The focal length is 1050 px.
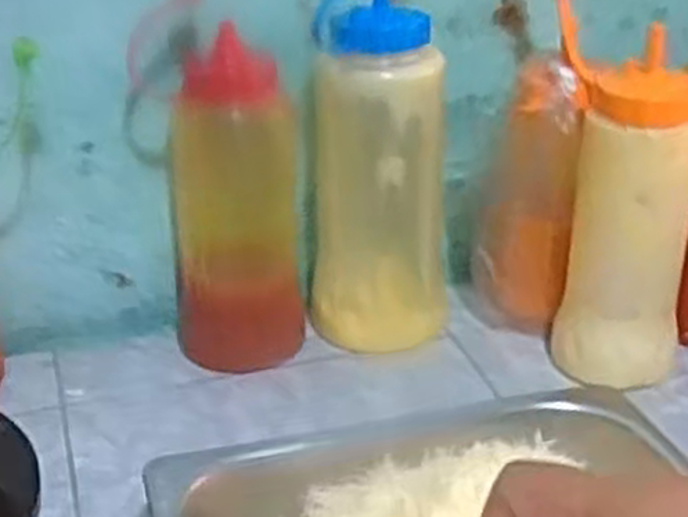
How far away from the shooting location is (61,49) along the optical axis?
637 mm

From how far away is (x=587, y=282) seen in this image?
0.667 m

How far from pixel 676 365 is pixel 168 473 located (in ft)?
1.173

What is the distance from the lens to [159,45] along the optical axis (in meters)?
0.654

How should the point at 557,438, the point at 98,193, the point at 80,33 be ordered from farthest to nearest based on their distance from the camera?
the point at 98,193 → the point at 80,33 → the point at 557,438

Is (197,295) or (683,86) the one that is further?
(197,295)

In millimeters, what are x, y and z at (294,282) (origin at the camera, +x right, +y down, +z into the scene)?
(-34, 16, 711)

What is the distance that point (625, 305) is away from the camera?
2.170ft

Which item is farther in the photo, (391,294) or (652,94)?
(391,294)

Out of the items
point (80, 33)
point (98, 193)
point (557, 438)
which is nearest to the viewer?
point (557, 438)

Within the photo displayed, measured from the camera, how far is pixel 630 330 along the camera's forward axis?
0.669 metres

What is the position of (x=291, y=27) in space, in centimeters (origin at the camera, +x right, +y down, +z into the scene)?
(-3.4, -14.9, 67.6)

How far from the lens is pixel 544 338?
725 mm

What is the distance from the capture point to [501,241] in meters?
0.717

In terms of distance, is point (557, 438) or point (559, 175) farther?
point (559, 175)

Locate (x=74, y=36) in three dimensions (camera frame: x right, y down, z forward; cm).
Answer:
(-16.6, -13.7, 63.5)

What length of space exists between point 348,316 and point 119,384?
161 millimetres

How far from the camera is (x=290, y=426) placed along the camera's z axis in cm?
64.0

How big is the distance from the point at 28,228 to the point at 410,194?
25.9 centimetres

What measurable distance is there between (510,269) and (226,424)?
0.219 metres

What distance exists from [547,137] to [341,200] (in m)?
0.137

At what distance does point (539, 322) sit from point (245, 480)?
0.282m

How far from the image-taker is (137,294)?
0.741m
